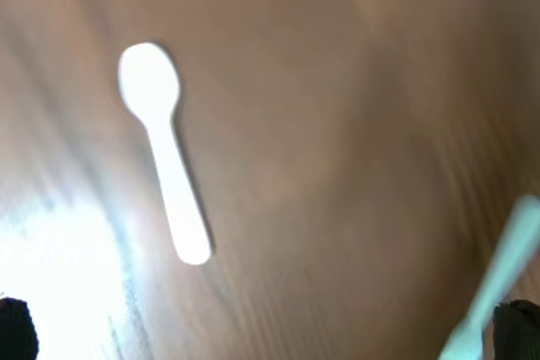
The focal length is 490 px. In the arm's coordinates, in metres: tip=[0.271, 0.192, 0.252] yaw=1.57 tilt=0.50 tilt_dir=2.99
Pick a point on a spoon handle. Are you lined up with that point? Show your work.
Spoon handle: pixel (186, 226)
Going straight down, the gripper lands at: (223, 213)
Offset right in the picture ≈ -0.026 m
Offset up in the picture ≈ -0.010 m
Picture right, in the arm's axes = (cos(yaw), sin(yaw)) = (cos(1.57), sin(1.57)) = (0.001, 1.000)
Picture up, in the arm's axes = (-sin(yaw), cos(yaw)) = (-1.000, 0.001)
Move = offset right · picture right + offset up · picture up = -0.026 · (0.001, 1.000) + (-0.010) · (-1.000, 0.001) = (0.010, -0.026) m
Goal = tip + move = (0.271, 0.192) + (0.010, -0.026) = (0.281, 0.166) m
Distance to move = √(0.010² + (-0.026)²) = 0.028 m
Lined up (within 0.02 m)? 0.028 ≥ 0.02, so no
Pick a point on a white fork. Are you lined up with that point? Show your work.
White fork: pixel (522, 236)
Going straight down, the gripper lands at: (223, 213)
Offset right in the picture ≈ 0.228 m
Offset up in the picture ≈ -0.017 m
Picture right, in the arm's axes = (cos(yaw), sin(yaw)) = (cos(1.57), sin(1.57)) = (0.001, 1.000)
Picture up, in the arm's axes = (-sin(yaw), cos(yaw)) = (-1.000, 0.001)
Move = offset right · picture right + offset up · picture up = 0.228 · (0.001, 1.000) + (-0.017) · (-1.000, 0.001) = (0.017, 0.228) m
Goal = tip + move = (0.271, 0.192) + (0.017, 0.228) = (0.288, 0.420) m
Distance to move = √(0.017² + 0.228²) = 0.229 m
Lined up (within 0.02 m)? 0.229 ≥ 0.02, so no
